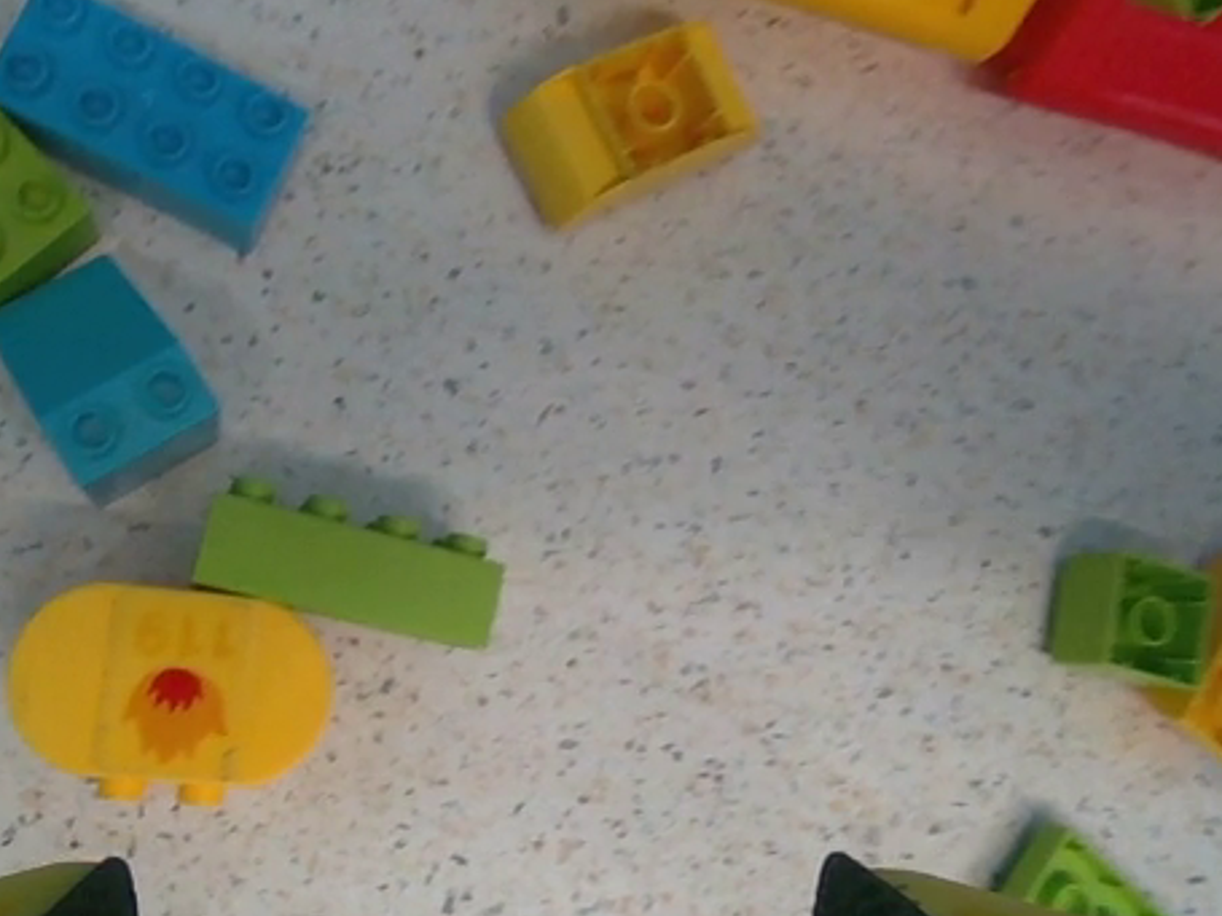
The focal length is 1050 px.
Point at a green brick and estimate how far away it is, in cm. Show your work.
Position in the image: (307, 562)
Endpoints: (205, 527), (497, 600)
Size in pixels = √((497 − 205)² + (600 − 527)²) = 301 px
Actual size ≈ 6.3 cm
Distance = focal length × actual size / size in pixels = 1050 × 6.3 / 301 = 22.0 cm
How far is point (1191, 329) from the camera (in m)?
0.315
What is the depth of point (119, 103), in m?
0.223
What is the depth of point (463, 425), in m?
0.259
